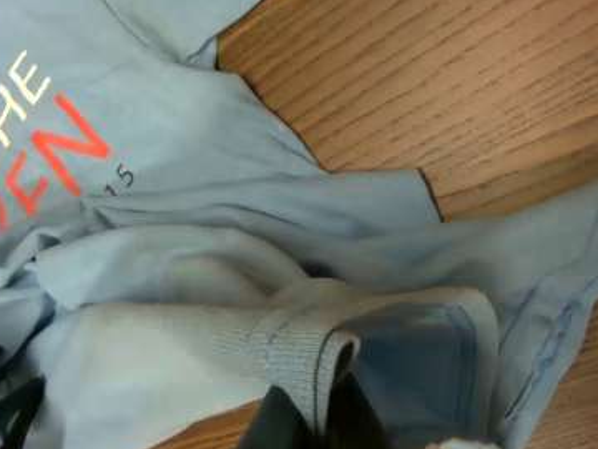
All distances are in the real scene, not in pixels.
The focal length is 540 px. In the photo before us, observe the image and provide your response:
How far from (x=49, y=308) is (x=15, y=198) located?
86mm

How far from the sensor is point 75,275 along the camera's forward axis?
0.33 m

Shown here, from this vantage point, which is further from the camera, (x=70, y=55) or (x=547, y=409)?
(x=70, y=55)

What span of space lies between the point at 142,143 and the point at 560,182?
0.24 meters

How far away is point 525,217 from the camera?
23.3cm

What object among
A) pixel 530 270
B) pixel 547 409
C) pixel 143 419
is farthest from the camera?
pixel 143 419

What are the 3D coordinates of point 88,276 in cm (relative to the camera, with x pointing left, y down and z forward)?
(12.4, 3.1, 32.3)

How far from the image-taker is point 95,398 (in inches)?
13.07

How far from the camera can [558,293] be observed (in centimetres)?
23.9

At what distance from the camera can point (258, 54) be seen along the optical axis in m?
0.30

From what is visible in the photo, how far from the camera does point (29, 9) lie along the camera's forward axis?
356 millimetres

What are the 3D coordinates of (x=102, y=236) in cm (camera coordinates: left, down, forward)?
(11.6, 0.7, 32.1)

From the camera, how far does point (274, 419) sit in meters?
0.07

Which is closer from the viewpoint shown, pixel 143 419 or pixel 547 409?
pixel 547 409

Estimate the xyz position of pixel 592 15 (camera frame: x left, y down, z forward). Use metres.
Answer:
(-0.132, -0.094, 0.233)

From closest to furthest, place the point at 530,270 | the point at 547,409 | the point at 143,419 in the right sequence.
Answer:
the point at 530,270 < the point at 547,409 < the point at 143,419

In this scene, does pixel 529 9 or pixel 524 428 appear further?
pixel 524 428

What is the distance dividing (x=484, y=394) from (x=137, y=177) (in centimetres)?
23.4

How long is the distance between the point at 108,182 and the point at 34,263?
66mm

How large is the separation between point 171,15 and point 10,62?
0.440 ft

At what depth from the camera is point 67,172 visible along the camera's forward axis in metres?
0.36

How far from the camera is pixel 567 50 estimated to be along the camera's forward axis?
0.782 feet

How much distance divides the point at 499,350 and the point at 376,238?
0.255 ft
